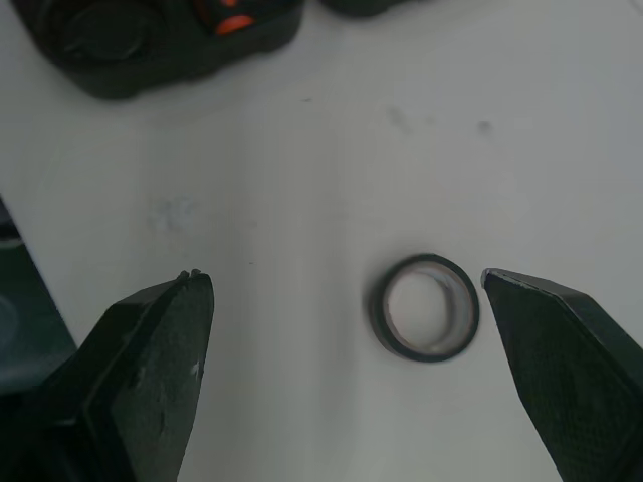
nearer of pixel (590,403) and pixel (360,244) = Pixel (590,403).
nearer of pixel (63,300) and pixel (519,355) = Pixel (519,355).
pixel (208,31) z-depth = 0.200 meters.
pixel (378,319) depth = 0.184 meters.
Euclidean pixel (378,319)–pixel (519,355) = 0.101 meters.
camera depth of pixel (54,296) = 0.185 meters.
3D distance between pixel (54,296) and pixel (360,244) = 0.148 meters.
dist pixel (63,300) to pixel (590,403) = 0.205 meters.
